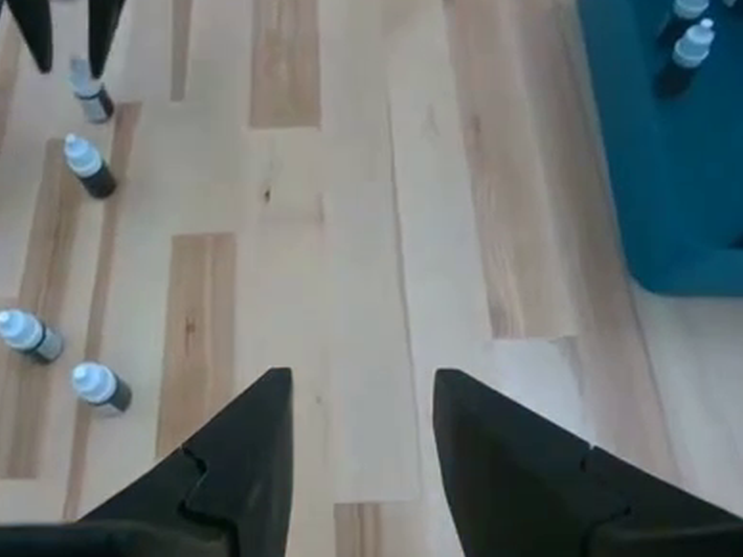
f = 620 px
[request] In the tool frame, where vertically is the white bottle cap @ (692, 50) compared with the gripper's line of pointing?
[reply] up 5.8 cm
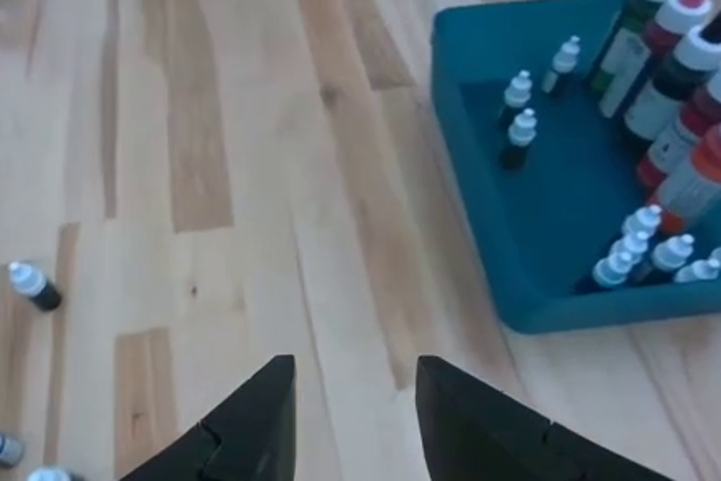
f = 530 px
[request] In the tool frame, where vertically is the white bottle cap @ (524, 123) compared with the gripper's line of pointing?
[reply] up 3.0 cm
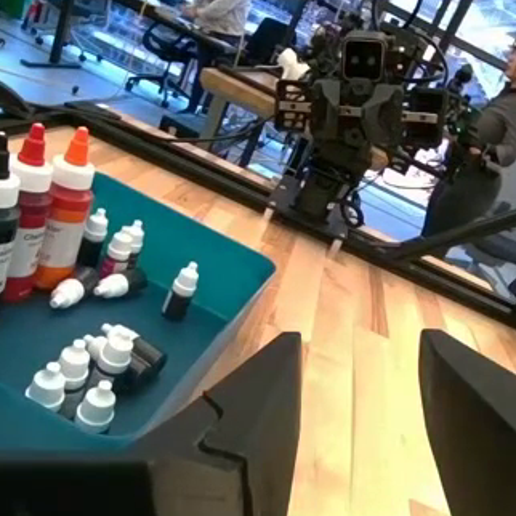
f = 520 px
[request] In the tool frame, where vertically is the small food coloring bottle @ (31, 167) compared with the gripper's line of pointing?
[reply] up 0.4 cm
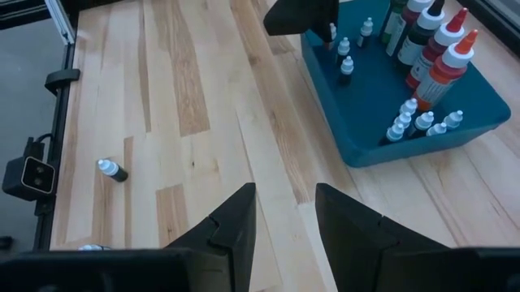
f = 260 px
[request] In the tool frame, where vertically is the red-bodied bottle @ (448, 35) compared with the gripper's line of pointing?
[reply] up 7.3 cm
